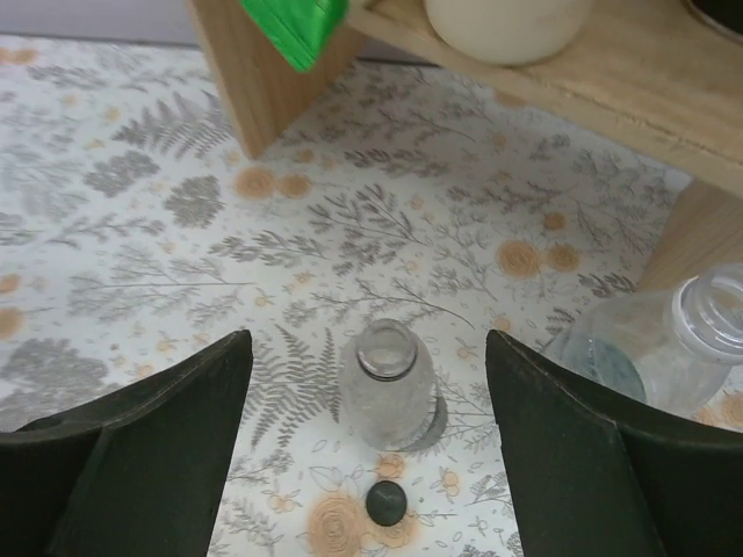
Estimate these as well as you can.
Does the black cap measure less than 4cm from side to side? Answer yes or no.
Answer:
yes
What distance separates the black cap from the camera, in cm? A rough figure will do.
Answer:
approximately 32cm
